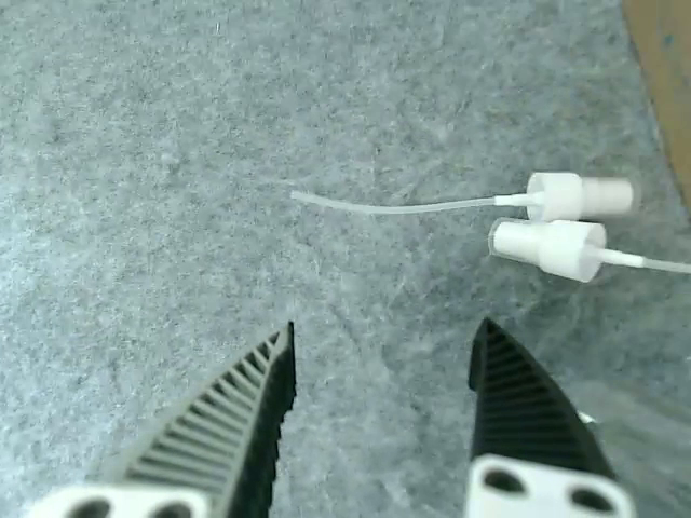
1. How far does the camera sit from the grey carpet at 162,108, in m? A rough figure will do.
~0.24 metres.
2. Straight-line distance, pixel 37,124 to the grey carpet at 162,108, in m? A rough figure will do.
~0.07 metres.
3. Depth reading at pixel 685,215, in m? A rough figure will do.
~0.20 metres.
4. If you measured straight from pixel 143,119 to pixel 370,382 with a ruler, what would you get, in m? A rough figure will do.
~0.17 metres.
5. Let me know the depth of pixel 37,124. In m, please. A rough figure will do.
~0.25 metres.
6. Pixel 516,55 from pixel 685,215, distance, in m? A rough figure will do.
~0.10 metres.
